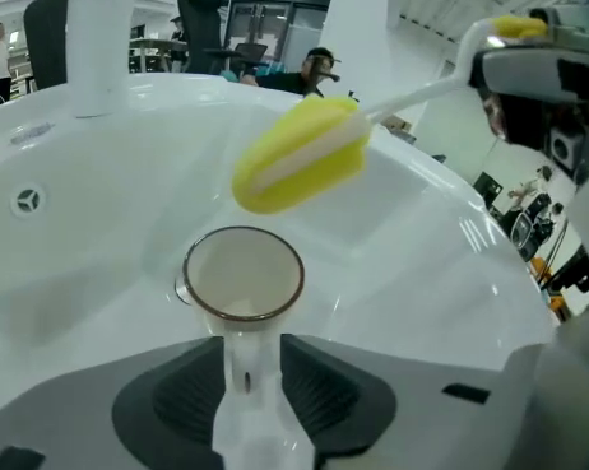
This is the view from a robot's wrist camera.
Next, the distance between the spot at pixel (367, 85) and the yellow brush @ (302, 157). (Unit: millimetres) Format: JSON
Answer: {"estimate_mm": 4537}
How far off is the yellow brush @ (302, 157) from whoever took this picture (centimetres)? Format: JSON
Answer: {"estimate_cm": 9.3}
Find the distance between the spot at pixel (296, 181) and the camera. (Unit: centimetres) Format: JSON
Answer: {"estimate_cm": 9.9}
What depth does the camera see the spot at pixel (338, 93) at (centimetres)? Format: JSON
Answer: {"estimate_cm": 346.3}
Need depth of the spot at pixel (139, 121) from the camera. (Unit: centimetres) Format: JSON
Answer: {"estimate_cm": 12.2}
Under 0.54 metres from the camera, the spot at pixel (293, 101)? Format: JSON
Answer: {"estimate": true}
